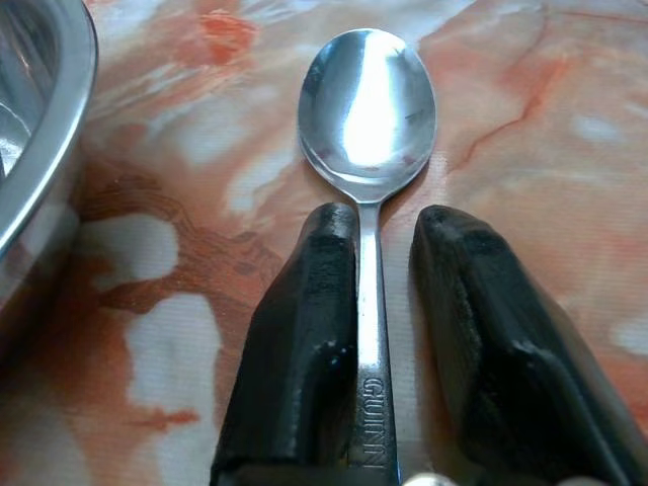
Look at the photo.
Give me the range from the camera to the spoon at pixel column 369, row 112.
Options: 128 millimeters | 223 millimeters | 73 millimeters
128 millimeters
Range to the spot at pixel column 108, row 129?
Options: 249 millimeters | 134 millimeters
134 millimeters
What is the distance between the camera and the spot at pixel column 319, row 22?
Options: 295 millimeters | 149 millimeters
149 millimeters
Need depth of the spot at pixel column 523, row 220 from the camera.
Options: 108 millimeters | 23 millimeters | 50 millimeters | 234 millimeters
108 millimeters
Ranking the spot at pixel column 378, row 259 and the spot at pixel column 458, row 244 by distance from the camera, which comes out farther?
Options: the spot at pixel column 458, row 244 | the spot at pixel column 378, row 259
the spot at pixel column 378, row 259
